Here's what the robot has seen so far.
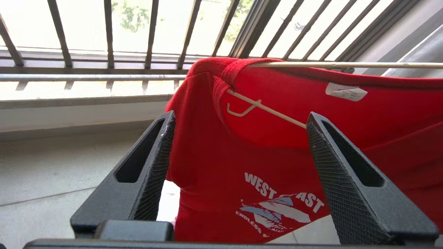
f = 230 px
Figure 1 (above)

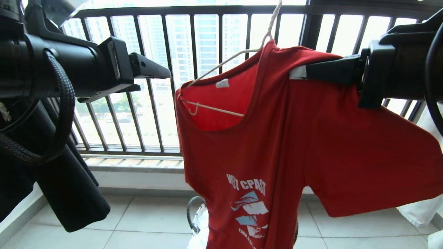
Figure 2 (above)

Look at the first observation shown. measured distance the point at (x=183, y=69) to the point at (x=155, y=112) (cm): 22.9
